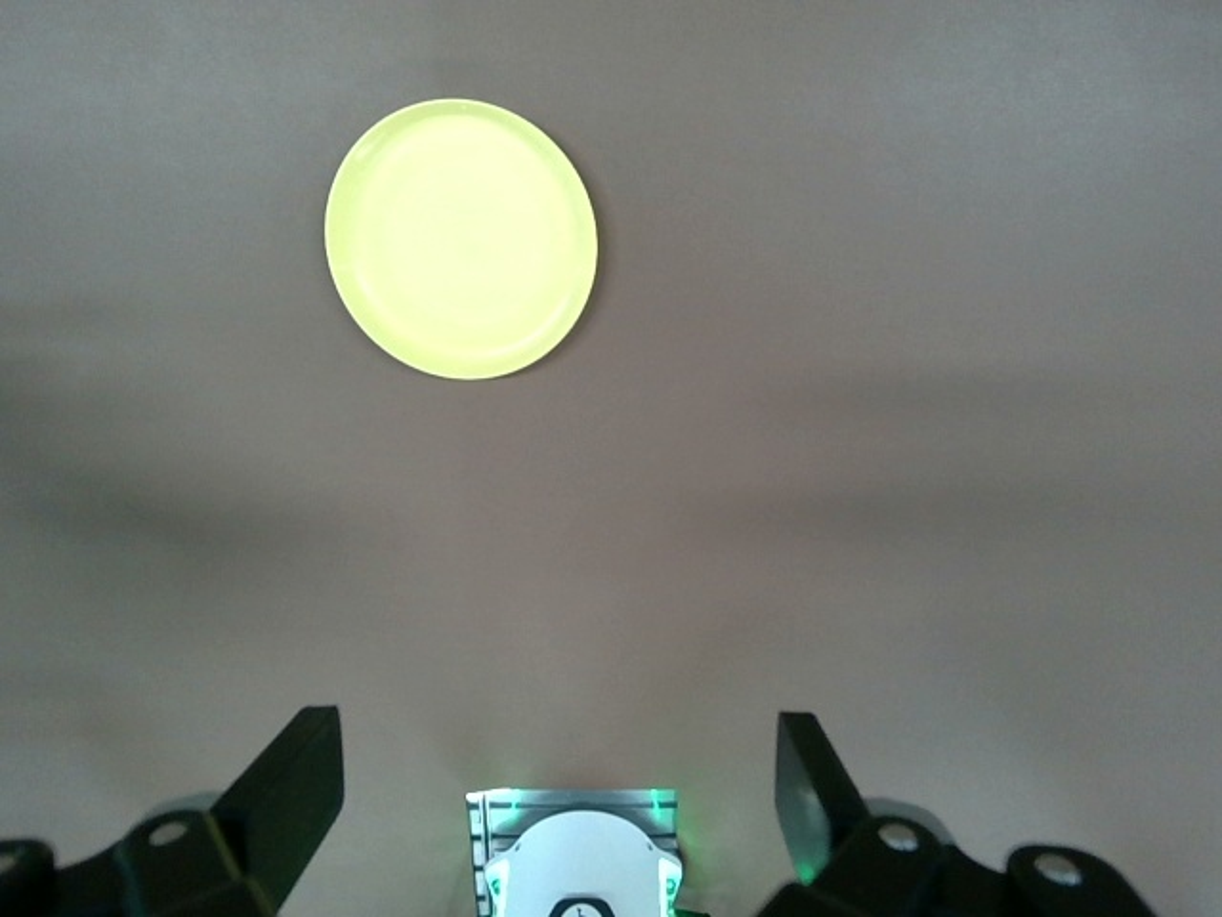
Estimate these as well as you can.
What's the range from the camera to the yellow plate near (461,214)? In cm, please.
About 50.7 cm.
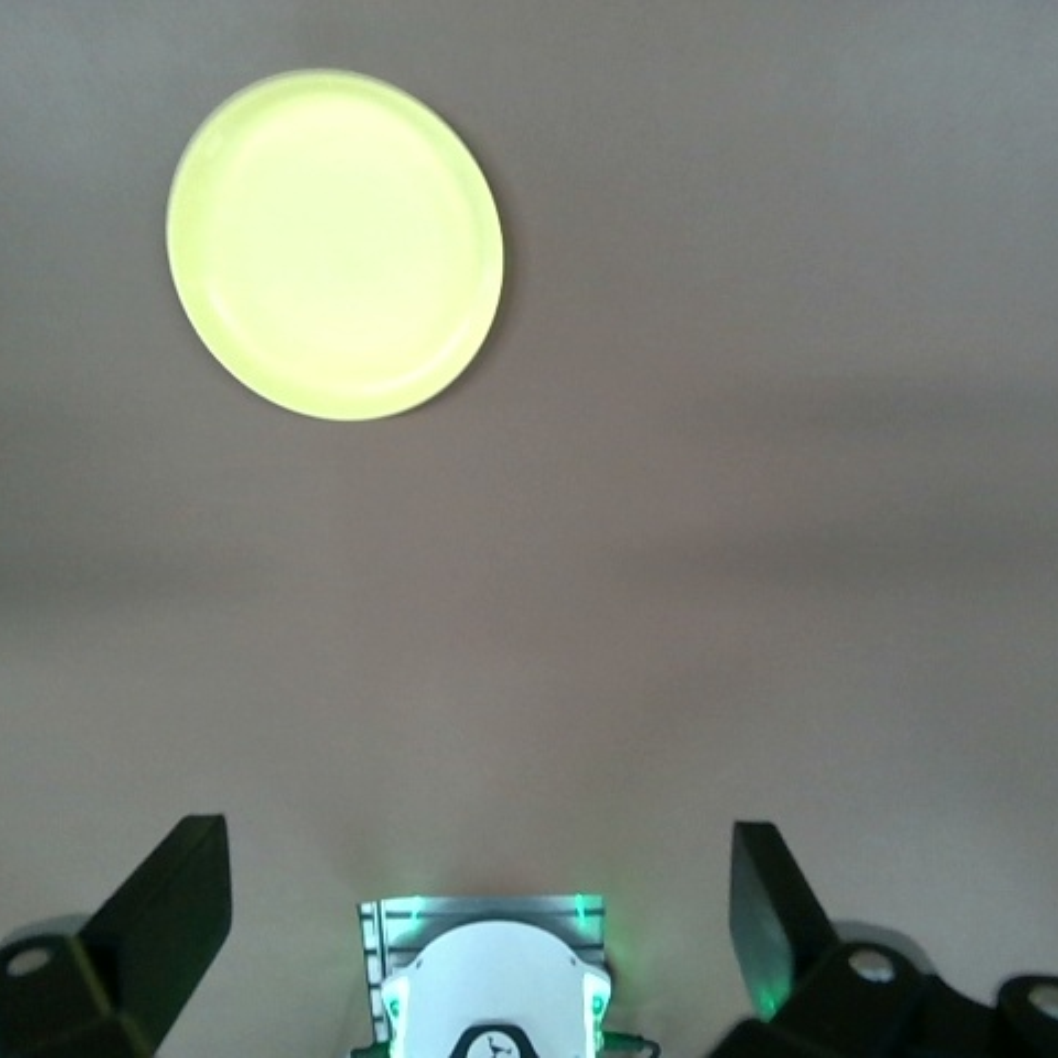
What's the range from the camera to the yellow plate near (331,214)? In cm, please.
About 47.4 cm.
